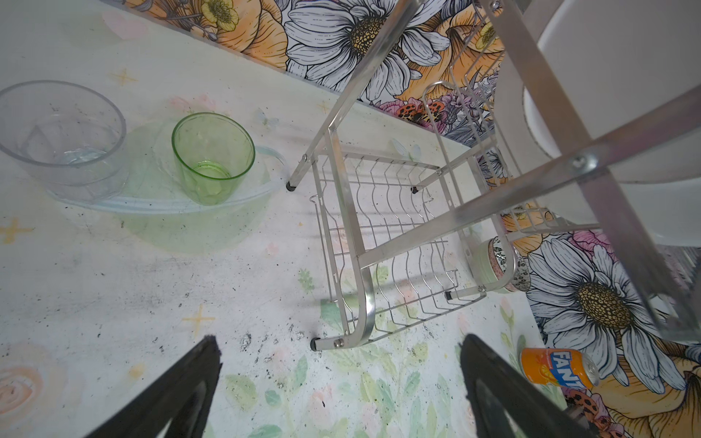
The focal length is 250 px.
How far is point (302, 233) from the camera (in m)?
0.39
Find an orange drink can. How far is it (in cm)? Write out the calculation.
Pixel: (556, 368)
Endpoints: (557, 385), (562, 349)
Size in pixels = √((562 - 557)² + (385 - 349)²) = 36 px
Real size ≈ 6.8 cm
Depth = focal length × real size / size in pixels = 250 × 6.8 / 36 = 47.2 cm
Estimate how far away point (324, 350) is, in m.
0.34
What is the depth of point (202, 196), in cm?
29.9
